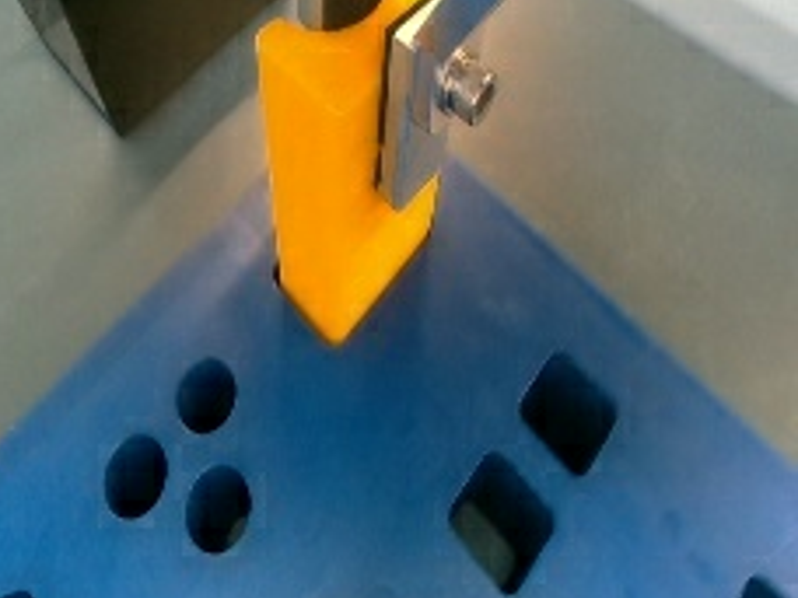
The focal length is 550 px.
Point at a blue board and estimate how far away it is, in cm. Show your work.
Location: (320, 494)
Edges: (15, 431), (747, 431)
Apparent size = 747 - 15 = 732 px
Real size: about 21.8 cm
Depth = focal length * real size / apparent size = 550 * 21.8 / 732 = 16.4 cm
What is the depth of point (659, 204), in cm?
25.2
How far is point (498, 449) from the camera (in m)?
0.159
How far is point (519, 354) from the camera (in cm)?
17.1
